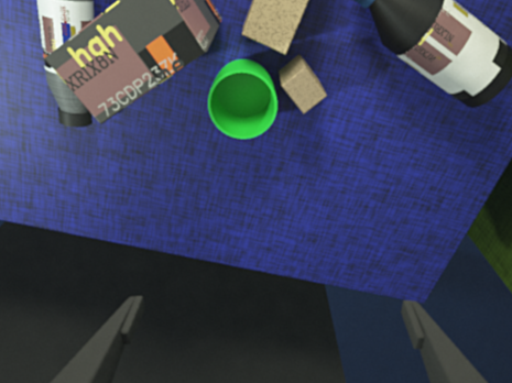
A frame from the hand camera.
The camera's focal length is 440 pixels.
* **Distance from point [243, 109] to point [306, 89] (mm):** 84 mm
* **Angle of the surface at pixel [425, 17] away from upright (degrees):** 80 degrees
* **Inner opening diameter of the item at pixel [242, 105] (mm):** 58 mm
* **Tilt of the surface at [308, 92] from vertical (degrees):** 90 degrees
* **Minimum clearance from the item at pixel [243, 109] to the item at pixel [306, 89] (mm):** 8 mm
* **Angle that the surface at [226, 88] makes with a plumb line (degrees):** 90 degrees
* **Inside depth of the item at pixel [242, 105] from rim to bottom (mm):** 51 mm
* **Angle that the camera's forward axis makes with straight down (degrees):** 27 degrees
